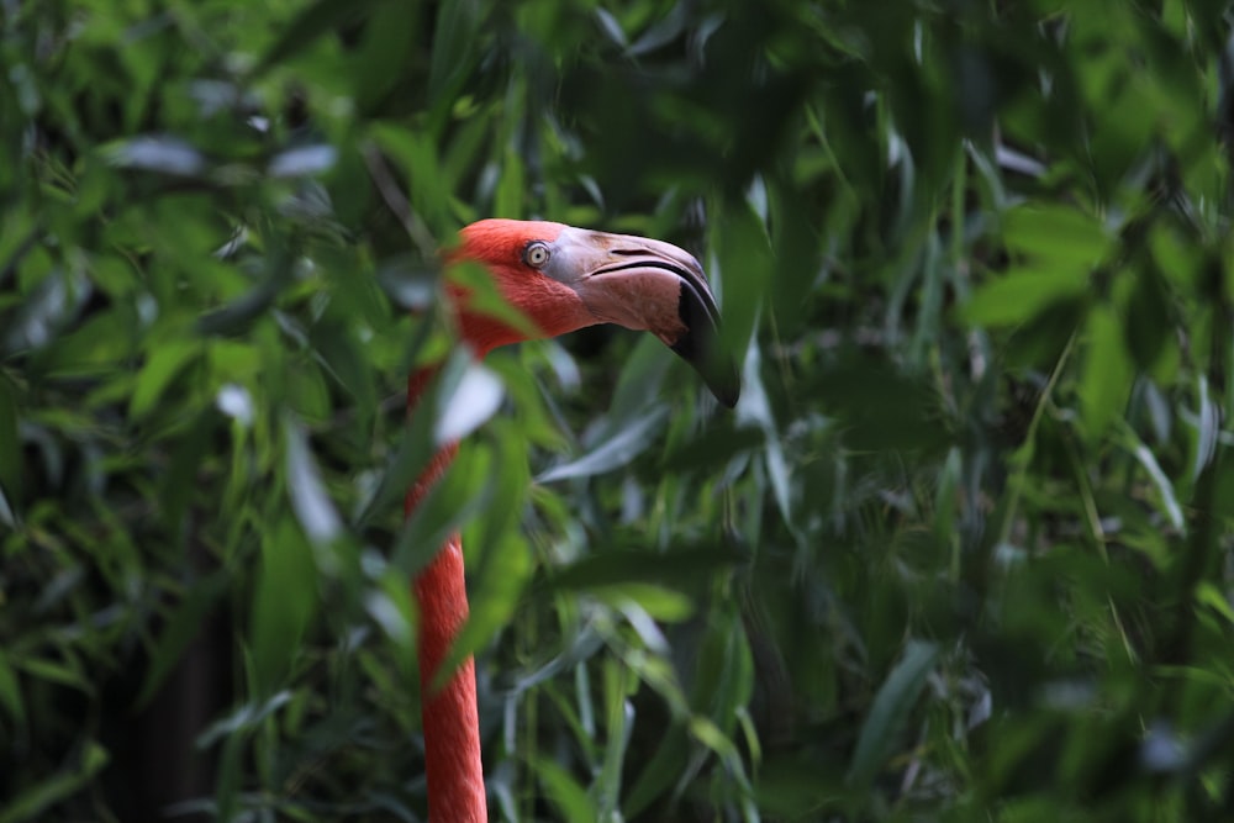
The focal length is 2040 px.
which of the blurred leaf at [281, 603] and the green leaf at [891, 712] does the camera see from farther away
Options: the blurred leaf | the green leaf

the green leaf

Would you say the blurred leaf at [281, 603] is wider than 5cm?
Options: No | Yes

No

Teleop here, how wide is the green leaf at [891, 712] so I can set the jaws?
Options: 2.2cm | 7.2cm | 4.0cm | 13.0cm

2.2cm

